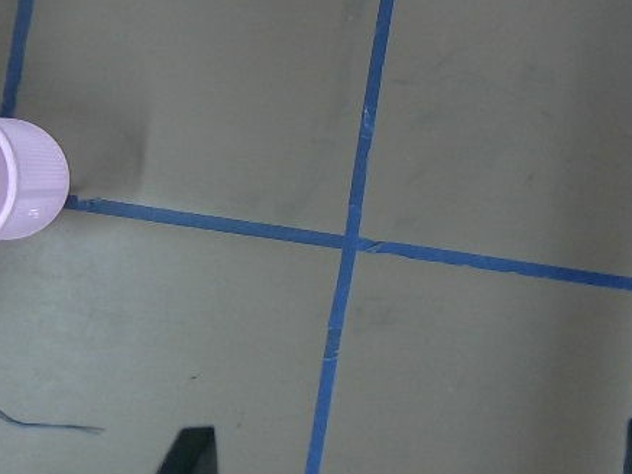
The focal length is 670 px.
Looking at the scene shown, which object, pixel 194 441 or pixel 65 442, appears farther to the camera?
pixel 65 442

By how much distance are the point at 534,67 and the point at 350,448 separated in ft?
1.016

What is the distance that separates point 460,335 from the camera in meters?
0.494

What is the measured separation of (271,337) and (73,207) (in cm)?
16.5

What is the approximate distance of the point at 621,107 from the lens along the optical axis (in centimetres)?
48.3

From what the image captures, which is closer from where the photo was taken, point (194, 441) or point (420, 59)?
point (194, 441)

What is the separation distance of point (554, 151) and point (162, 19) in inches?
11.68

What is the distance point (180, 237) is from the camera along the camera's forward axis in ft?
1.582

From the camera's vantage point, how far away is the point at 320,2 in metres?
0.471

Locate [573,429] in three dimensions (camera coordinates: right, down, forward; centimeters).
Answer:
(19.3, 14.5, 50.2)

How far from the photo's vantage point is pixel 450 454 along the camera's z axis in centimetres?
50.1

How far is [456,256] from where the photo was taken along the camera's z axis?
489 millimetres

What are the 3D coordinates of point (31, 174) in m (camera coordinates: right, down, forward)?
(-0.167, -0.037, 0.408)

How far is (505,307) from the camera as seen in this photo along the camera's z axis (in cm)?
49.3

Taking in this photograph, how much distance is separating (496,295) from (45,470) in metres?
0.342

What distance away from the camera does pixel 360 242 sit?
0.486 metres

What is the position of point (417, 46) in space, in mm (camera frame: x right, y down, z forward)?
(73, -137, 475)

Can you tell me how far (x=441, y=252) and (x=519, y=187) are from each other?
75 mm

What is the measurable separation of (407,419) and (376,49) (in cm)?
27.0

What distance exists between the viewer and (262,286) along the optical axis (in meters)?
0.487
